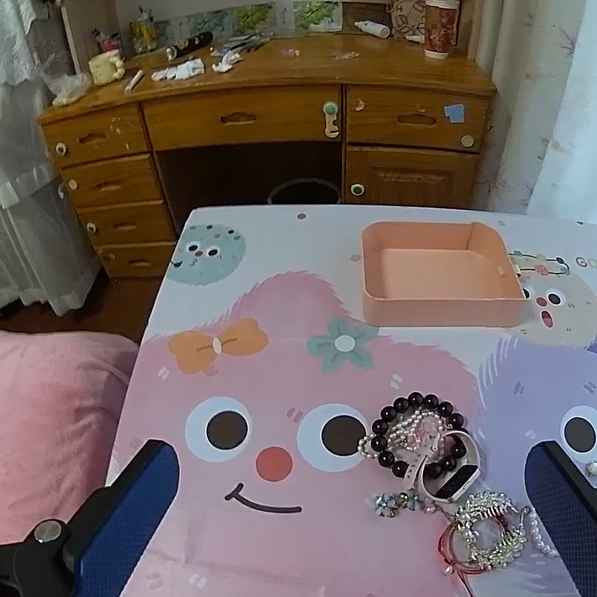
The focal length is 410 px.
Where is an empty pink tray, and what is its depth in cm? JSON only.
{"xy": [440, 308], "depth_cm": 43.0}
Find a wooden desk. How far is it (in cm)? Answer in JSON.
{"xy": [270, 114], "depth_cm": 85.2}
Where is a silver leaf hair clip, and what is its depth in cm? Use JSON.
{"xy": [487, 527], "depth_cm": 32.3}
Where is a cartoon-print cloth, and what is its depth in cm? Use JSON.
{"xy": [283, 544], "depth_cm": 31.6}
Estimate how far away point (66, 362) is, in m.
0.56
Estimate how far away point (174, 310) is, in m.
0.47
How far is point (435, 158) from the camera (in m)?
0.94
